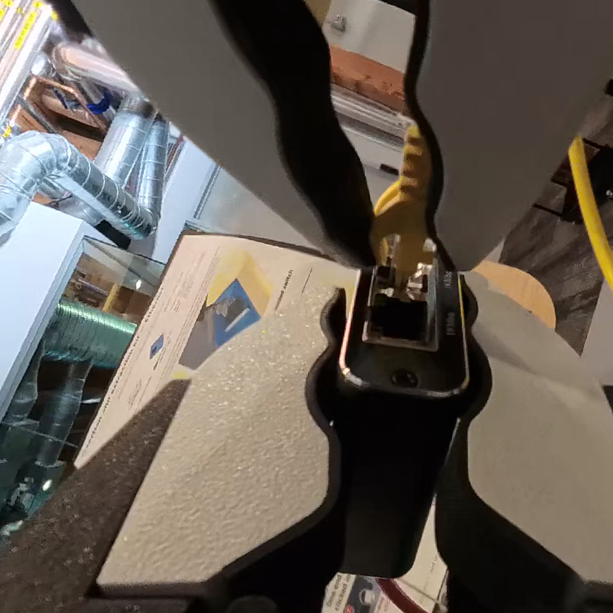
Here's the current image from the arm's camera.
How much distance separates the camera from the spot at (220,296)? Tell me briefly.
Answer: Roughly 55.0 cm.
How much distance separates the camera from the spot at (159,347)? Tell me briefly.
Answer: Roughly 59.2 cm.
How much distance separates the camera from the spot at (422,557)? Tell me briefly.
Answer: Roughly 39.7 cm.
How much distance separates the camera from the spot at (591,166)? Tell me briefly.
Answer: Roughly 254.1 cm.
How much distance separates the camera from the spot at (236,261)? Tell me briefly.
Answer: Roughly 55.4 cm.
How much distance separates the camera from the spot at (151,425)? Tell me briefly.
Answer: Roughly 8.8 cm.
